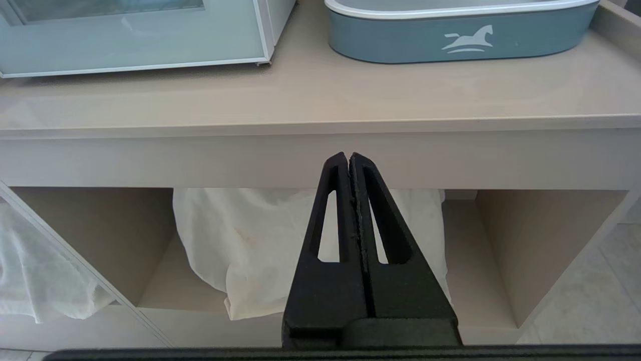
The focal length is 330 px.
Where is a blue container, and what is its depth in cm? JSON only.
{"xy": [390, 31], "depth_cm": 37.5}
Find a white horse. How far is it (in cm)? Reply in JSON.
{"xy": [466, 40], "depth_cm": 37.3}
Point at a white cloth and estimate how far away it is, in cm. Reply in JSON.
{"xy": [241, 224], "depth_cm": 61.7}
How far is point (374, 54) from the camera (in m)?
0.399
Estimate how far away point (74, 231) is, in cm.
57.6
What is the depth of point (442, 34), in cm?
37.0
